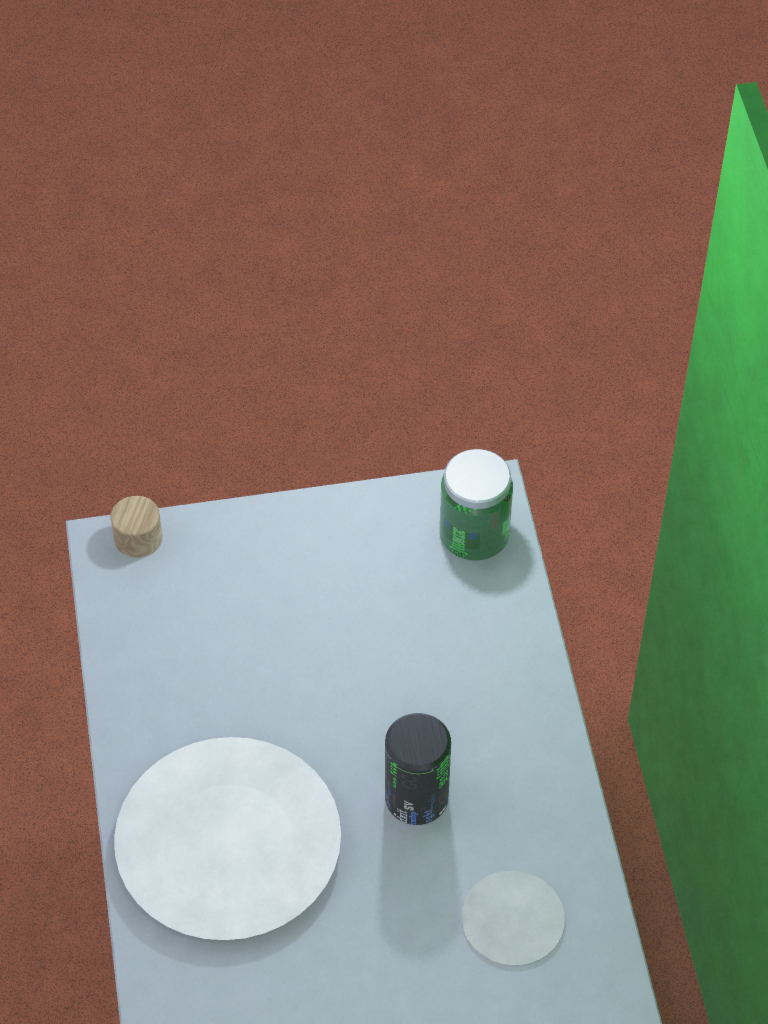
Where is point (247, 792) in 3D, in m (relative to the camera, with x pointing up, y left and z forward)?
(-0.291, 0.142, 2.366)

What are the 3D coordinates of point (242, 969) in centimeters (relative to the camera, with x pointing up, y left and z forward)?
(-45.3, 14.0, 225.5)

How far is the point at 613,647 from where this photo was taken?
3255 millimetres

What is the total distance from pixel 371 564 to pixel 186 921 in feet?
1.565

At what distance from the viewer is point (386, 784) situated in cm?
232.1

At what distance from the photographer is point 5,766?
3.142 m

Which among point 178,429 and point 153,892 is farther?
point 178,429

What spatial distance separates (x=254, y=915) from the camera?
89.61 inches

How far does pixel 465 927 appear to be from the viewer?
89.65 inches

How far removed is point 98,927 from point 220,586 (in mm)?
696

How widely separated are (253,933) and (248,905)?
0.120ft

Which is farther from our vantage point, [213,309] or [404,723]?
[213,309]

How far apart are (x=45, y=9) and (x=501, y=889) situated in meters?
2.264

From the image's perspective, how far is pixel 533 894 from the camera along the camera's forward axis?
2.298m

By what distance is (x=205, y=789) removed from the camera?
7.769 feet

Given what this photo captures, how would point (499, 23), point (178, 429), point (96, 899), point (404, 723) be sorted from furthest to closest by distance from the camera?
point (499, 23) > point (178, 429) > point (96, 899) > point (404, 723)

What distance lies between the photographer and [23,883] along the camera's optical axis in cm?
303.9
